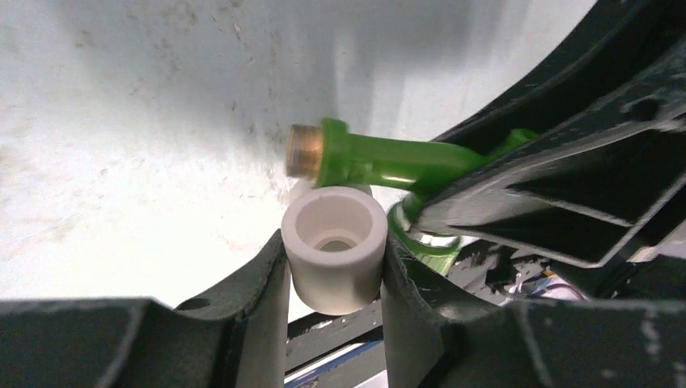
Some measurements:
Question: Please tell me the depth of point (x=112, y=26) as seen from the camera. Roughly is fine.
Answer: 112 mm

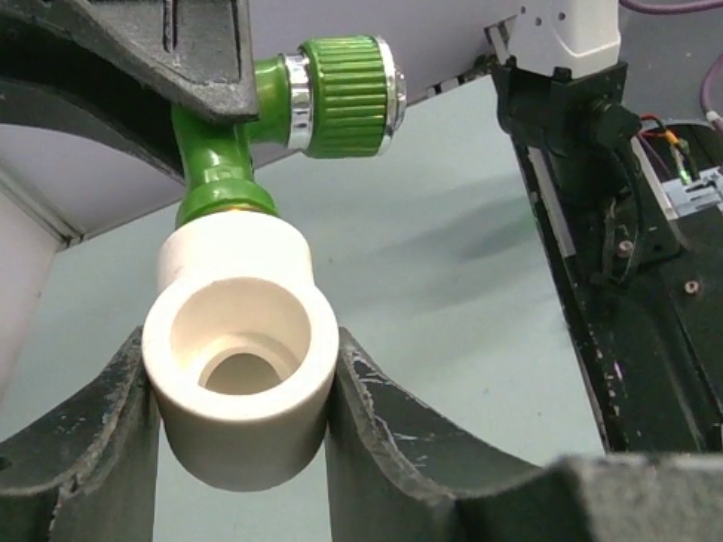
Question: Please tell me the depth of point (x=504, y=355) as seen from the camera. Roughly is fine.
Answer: 547 mm

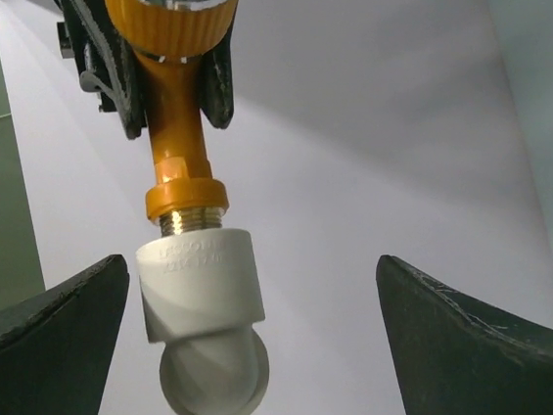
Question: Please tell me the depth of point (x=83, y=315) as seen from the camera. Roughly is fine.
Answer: 105 mm

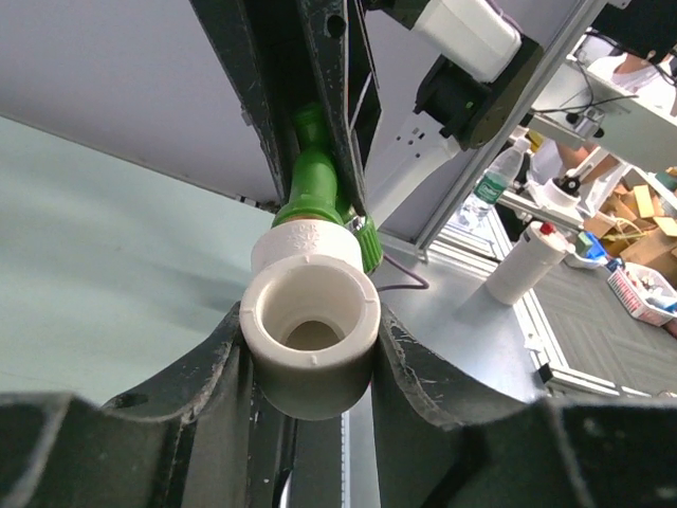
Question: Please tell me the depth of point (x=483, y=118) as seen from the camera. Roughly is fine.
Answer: 496 mm

